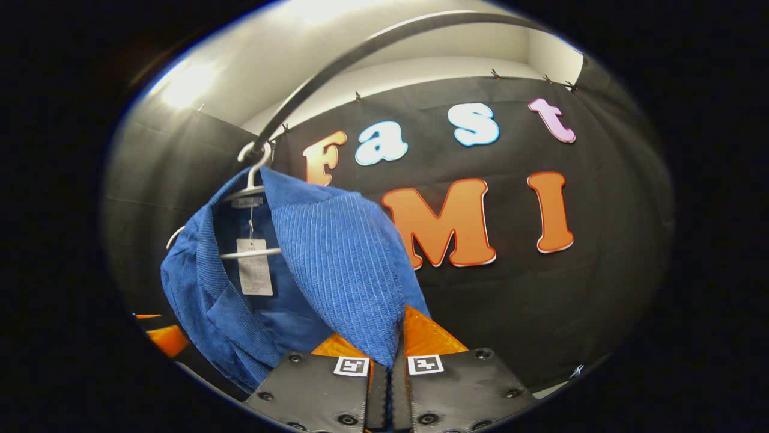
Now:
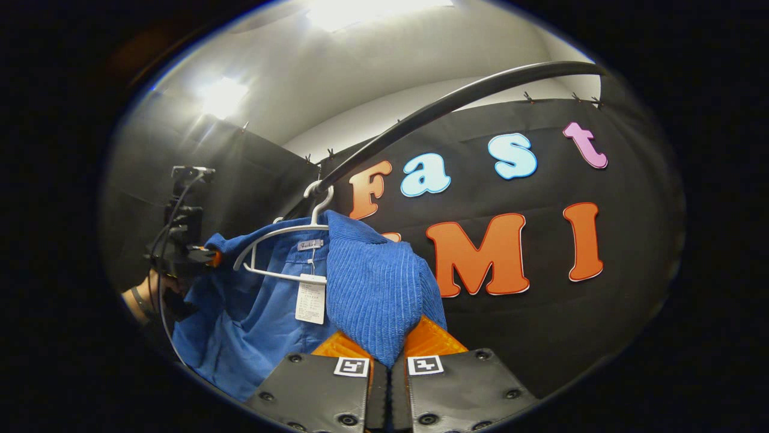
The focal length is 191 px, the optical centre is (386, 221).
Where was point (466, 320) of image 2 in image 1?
[434, 296]
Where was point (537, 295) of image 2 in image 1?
[505, 266]
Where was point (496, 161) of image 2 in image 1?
[456, 128]
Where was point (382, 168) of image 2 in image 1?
[336, 138]
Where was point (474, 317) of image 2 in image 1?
[441, 292]
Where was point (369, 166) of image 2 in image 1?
[323, 138]
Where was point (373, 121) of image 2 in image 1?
[332, 97]
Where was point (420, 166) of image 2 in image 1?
[376, 134]
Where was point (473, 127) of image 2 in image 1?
[433, 97]
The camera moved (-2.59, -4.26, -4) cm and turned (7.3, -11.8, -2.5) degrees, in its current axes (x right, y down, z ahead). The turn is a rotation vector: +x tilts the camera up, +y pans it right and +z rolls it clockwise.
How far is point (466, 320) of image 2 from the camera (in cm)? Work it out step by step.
In image 1: (434, 296)
Lens distortion: too large to triangulate
Estimated depth ≈ 57.8 cm
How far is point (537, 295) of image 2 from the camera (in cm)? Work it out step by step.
In image 1: (505, 266)
Lens distortion: too large to triangulate
Estimated depth ≈ 46.9 cm
